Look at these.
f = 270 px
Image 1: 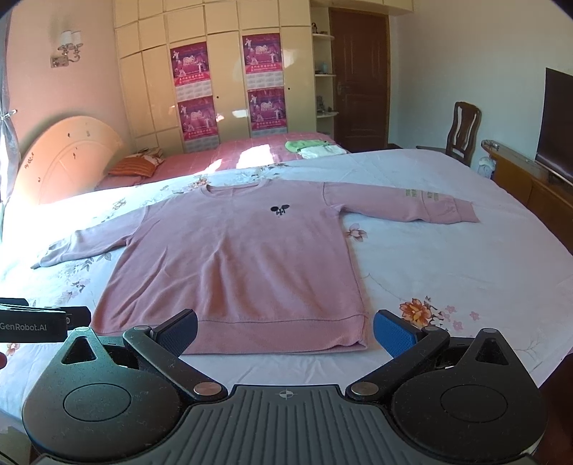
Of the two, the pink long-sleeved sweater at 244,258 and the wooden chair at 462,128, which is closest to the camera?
pink long-sleeved sweater

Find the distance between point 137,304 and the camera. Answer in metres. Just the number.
0.41

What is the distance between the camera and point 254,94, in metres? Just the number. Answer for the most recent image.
2.52

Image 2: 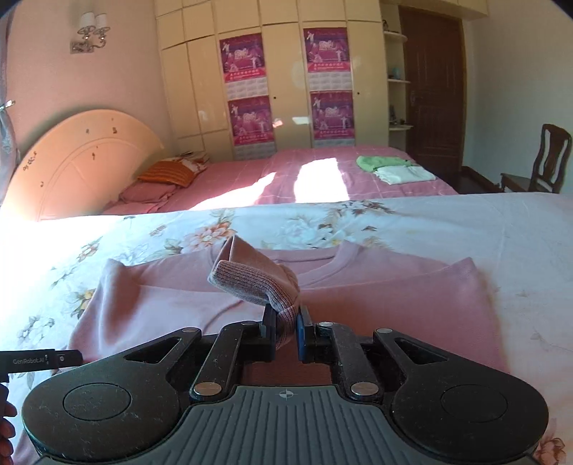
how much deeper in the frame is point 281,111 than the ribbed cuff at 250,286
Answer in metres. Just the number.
2.11

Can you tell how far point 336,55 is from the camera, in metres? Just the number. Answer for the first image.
2.73

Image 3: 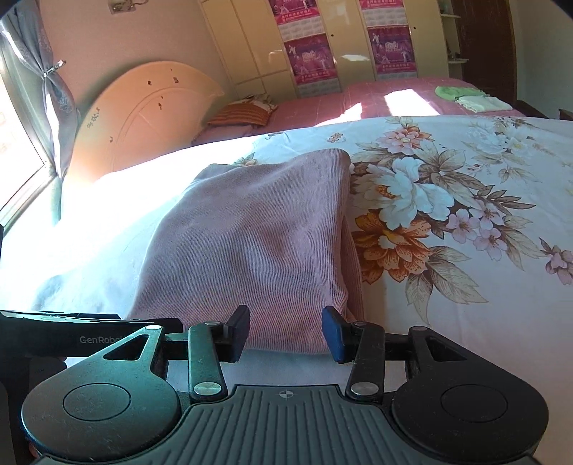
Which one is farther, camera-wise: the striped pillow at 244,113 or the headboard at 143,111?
striped pillow

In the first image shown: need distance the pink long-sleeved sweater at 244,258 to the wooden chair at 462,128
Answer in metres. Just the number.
2.71

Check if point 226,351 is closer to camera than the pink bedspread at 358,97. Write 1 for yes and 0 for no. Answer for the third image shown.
1

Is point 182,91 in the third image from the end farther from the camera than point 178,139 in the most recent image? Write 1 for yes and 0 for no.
1

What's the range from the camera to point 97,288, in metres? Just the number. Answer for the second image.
0.33

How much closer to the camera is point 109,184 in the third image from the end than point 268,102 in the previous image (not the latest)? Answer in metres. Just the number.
0.49

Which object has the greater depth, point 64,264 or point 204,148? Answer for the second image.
point 204,148

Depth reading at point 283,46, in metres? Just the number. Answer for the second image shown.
1.89

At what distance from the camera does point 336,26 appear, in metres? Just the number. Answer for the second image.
1.74

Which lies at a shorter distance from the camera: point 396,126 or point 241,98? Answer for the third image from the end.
point 241,98

